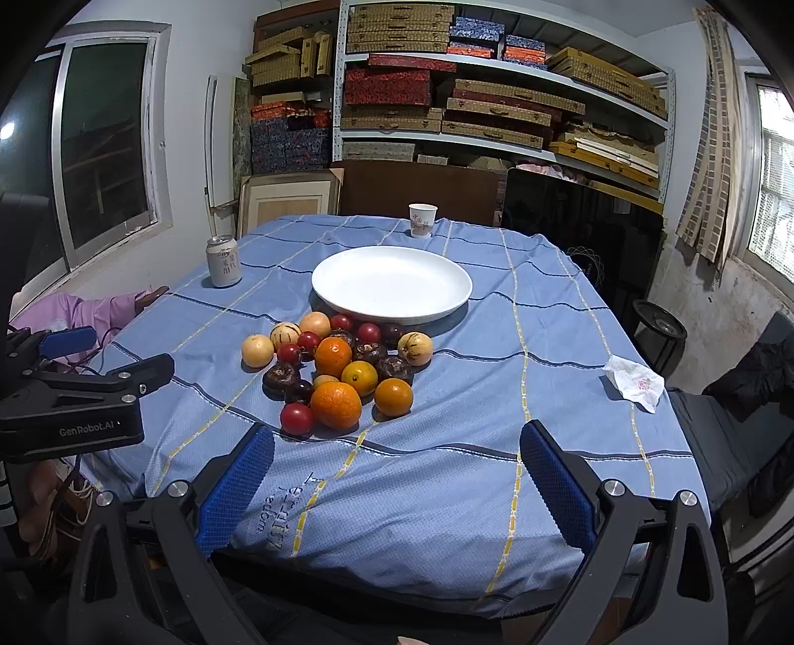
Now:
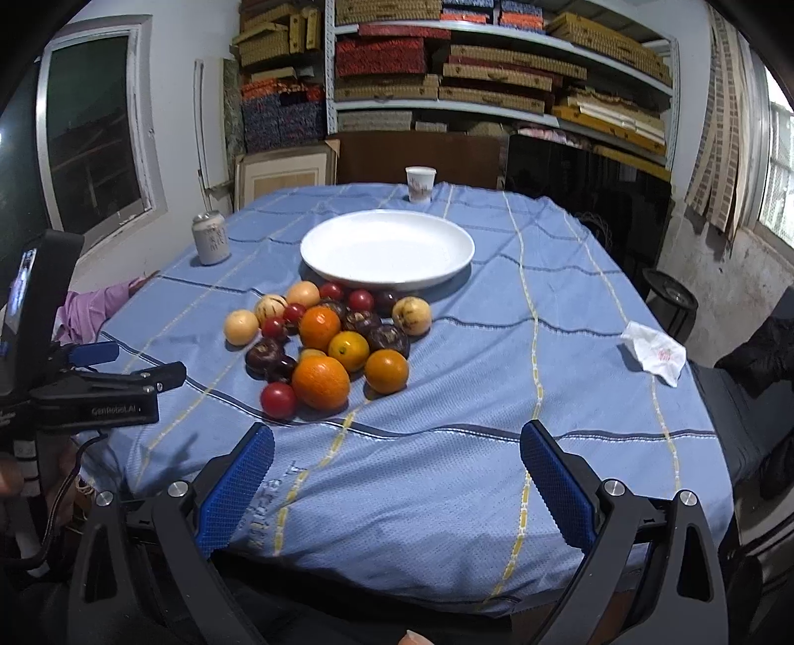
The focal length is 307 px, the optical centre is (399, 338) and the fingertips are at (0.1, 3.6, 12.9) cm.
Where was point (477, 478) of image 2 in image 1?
[472, 488]
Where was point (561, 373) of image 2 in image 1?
[548, 401]
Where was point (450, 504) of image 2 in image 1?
[449, 510]
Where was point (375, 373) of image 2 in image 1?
[384, 399]
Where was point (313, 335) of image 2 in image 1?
[328, 363]
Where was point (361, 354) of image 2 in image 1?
[371, 381]
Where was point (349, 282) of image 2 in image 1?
[357, 314]
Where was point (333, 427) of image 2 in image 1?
[347, 444]
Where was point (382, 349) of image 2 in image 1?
[390, 377]
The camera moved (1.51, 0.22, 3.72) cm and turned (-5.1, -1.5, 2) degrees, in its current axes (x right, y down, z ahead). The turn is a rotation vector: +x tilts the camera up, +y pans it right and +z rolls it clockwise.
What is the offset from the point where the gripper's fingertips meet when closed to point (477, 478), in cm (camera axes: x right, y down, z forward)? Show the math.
Same point in image 1: (472, 488)
Lens distortion: too large to triangulate
Depth ~ 19.8 cm
Right of the camera ~ 5.6 cm
Down from the camera ~ 10.0 cm
From the fingertips = (right, down, depth) - fingertips = (5.6, 10.0, 19.8) - (0.1, 3.6, 12.9) = (5.5, 6.4, 6.9) cm
Is that point where the fingertips would close? no
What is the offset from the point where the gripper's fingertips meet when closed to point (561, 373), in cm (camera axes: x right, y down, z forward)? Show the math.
Same point in image 1: (548, 401)
Lens distortion: too large to triangulate
Depth ~ 27.8 cm
Right of the camera ~ 16.4 cm
Down from the camera ~ 3.6 cm
From the fingertips = (right, down, depth) - fingertips = (16.4, 3.6, 27.8) - (0.1, 3.6, 12.9) = (16.3, 0.0, 14.9) cm
Is that point where the fingertips would close? no
